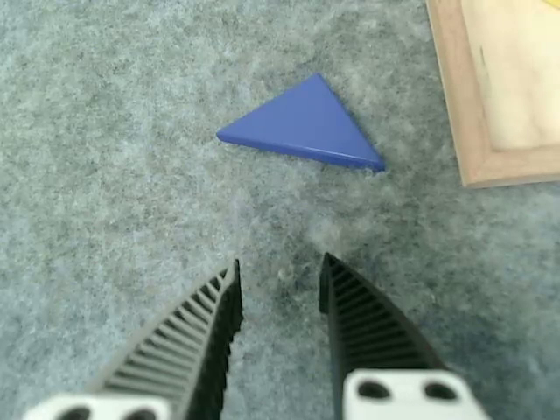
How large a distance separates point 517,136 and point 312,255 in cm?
8.8

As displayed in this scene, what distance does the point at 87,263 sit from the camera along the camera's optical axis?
17.0cm

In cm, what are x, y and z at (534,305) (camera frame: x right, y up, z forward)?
(9.2, -3.5, 13.8)

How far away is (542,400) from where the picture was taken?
0.134 meters

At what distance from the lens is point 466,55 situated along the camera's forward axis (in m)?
0.153

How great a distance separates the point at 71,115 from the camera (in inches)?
7.41

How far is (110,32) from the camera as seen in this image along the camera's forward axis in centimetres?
19.7

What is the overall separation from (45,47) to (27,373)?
0.155 m

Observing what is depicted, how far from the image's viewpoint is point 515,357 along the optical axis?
137mm

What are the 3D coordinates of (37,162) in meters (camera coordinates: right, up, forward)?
(-0.108, 0.020, 0.184)

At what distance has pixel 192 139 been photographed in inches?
6.90

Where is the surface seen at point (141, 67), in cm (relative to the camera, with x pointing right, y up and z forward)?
(-6.1, 6.5, 18.9)

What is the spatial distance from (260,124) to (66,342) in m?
0.121

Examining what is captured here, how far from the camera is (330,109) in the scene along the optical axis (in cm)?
16.2

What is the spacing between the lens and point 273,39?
0.182 metres

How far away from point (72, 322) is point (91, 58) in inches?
4.89

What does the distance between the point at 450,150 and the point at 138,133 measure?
133 mm

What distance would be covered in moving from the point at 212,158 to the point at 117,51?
0.077m

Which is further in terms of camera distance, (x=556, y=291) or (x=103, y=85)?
(x=103, y=85)
